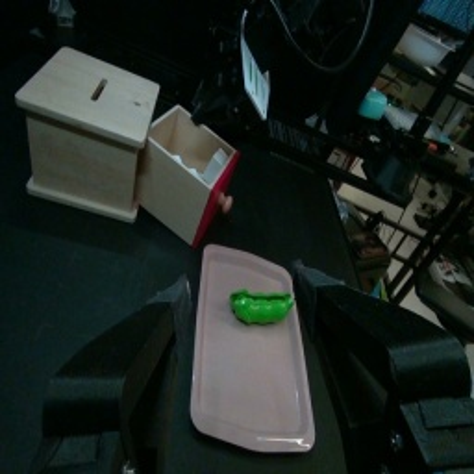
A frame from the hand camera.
<question>How far is the pink tray at (250, 399) from the pea at (261, 306)? [cm] Number only.</question>
<answer>9</answer>
<question>Work out how long the pea is. [cm] Number only.</question>
<answer>8</answer>
<question>Estimate how far from the lens the pea is. [cm] Number only.</question>
<answer>39</answer>
